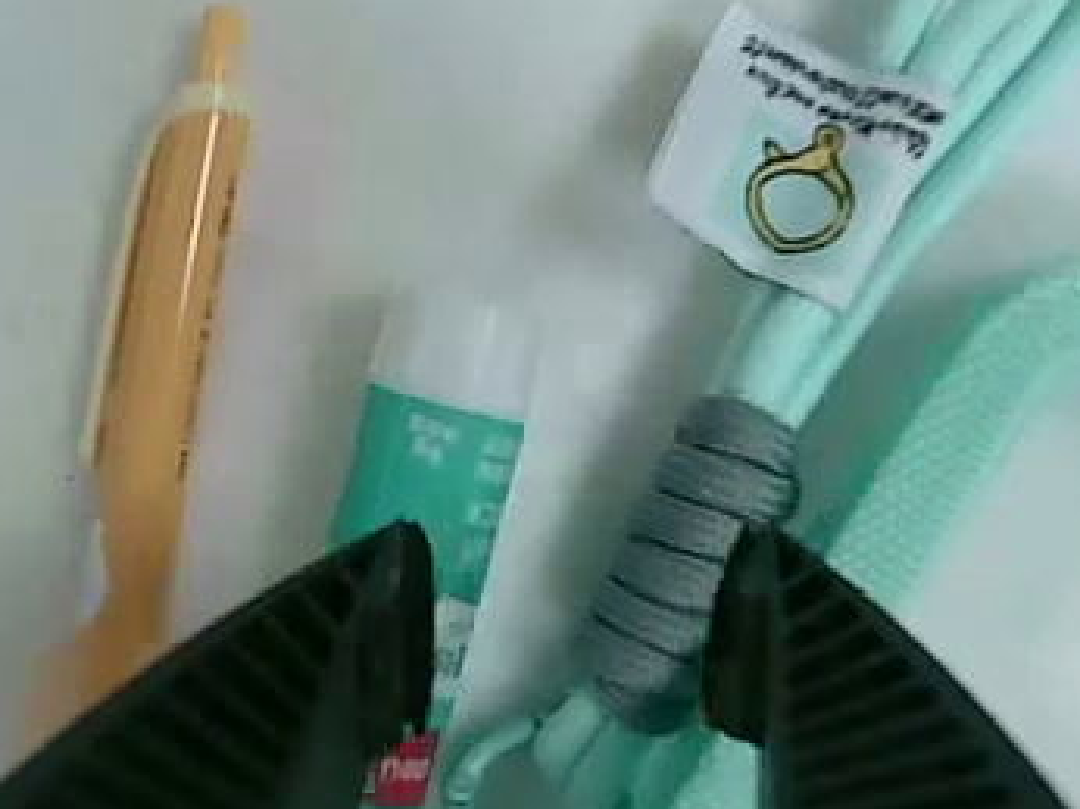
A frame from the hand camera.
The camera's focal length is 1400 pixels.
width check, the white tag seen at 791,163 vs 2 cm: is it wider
Yes.
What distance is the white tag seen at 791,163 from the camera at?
7.4 in, roughly.
